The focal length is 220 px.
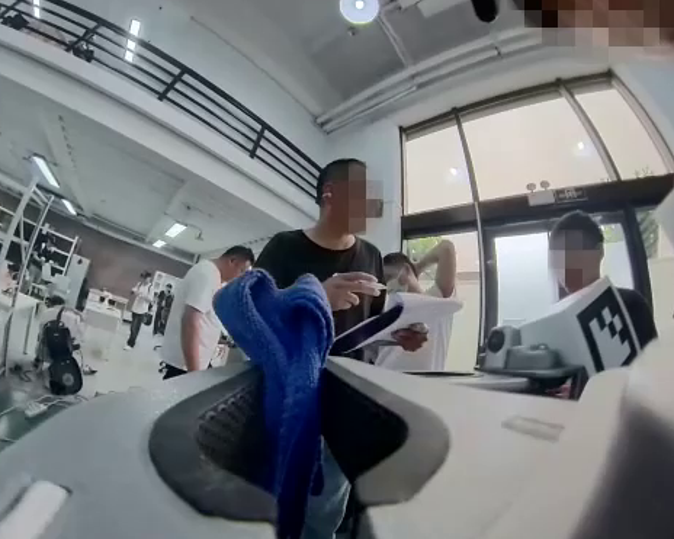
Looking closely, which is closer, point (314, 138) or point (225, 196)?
point (225, 196)

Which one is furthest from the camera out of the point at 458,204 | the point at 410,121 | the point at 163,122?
the point at 410,121

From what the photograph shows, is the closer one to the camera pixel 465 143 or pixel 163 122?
pixel 163 122

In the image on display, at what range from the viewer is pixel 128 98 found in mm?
1024

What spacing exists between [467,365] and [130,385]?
394.1 centimetres

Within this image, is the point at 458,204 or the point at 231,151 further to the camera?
the point at 458,204

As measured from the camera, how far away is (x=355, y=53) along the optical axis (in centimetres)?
259.7

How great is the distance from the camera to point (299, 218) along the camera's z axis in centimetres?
279.4

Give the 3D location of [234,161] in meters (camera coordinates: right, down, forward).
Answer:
(-1.044, -1.125, 1.950)

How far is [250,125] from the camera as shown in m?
2.373

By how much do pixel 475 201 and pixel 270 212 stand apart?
2.397 metres

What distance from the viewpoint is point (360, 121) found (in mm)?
3558

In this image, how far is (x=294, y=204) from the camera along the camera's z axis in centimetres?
264.5

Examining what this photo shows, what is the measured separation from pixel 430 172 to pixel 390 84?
161.2cm

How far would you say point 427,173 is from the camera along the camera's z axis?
9.384ft

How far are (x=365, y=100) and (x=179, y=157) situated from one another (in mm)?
3159

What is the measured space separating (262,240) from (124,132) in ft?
9.692

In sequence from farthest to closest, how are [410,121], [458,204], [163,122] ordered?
1. [410,121]
2. [458,204]
3. [163,122]

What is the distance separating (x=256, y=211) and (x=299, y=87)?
259.1 cm

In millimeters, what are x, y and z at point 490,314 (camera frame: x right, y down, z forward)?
(1509, 454, 1988)

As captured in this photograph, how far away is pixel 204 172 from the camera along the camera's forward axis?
1.770 meters

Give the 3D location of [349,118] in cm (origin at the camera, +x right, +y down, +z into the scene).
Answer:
(29.7, -265.1, 338.1)

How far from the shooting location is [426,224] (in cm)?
258.2
